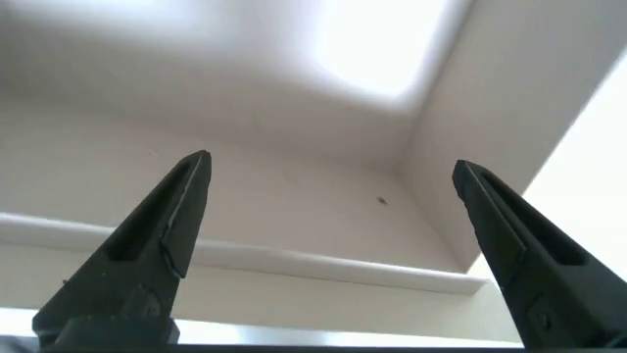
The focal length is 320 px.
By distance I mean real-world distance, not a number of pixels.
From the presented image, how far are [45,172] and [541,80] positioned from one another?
27.4 centimetres

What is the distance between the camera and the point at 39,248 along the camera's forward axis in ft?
0.475

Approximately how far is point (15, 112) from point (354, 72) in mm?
247

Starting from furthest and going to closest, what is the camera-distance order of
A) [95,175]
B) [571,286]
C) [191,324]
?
[95,175] > [191,324] > [571,286]

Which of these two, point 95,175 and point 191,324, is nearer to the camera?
point 191,324

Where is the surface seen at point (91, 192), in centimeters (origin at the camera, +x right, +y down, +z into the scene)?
(-11.9, 0.9, 17.1)

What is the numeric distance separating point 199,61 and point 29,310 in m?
0.187

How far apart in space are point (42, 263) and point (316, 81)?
0.211 metres

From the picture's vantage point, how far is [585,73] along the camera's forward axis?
14.9 cm

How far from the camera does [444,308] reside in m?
0.190

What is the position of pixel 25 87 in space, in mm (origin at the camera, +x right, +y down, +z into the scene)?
(-209, -65, 231)

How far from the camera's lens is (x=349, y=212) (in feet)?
0.748

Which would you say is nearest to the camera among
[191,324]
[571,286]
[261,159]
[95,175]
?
[571,286]

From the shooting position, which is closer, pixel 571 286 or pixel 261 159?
pixel 571 286

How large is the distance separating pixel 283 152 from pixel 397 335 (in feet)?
0.575

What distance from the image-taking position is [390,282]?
0.188 meters

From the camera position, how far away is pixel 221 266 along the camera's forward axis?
0.166 m

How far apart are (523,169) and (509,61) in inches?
2.78

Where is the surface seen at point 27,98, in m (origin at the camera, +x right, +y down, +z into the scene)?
(-0.209, -0.057, 0.232)

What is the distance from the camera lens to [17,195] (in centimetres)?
15.4

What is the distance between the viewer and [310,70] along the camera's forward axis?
10.24 inches

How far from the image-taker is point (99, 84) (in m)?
0.241

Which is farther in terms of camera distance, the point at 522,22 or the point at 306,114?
the point at 306,114
